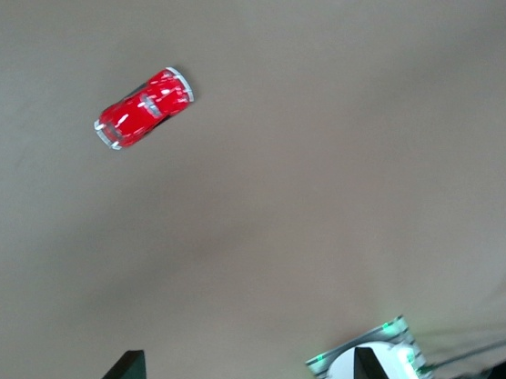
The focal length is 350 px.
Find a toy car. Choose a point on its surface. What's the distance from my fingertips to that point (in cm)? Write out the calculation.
Where the fingertips would meet: pixel (251, 355), depth ≈ 16.4 cm
Toy car: pixel (158, 99), depth ≈ 38.3 cm
Forward = object depth − fingertip depth = 38.3 − 16.4 = 21.9 cm
Right of the fingertips ≈ -11.5 cm
Down from the fingertips ≈ -19.6 cm
Straight-line distance = √(forward² + right² + down²) = √(21.9² + (-11.5)² + (-19.6)²) = 31.6 cm
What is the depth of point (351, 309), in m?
0.61
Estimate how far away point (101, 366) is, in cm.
58.3
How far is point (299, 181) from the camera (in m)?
0.48
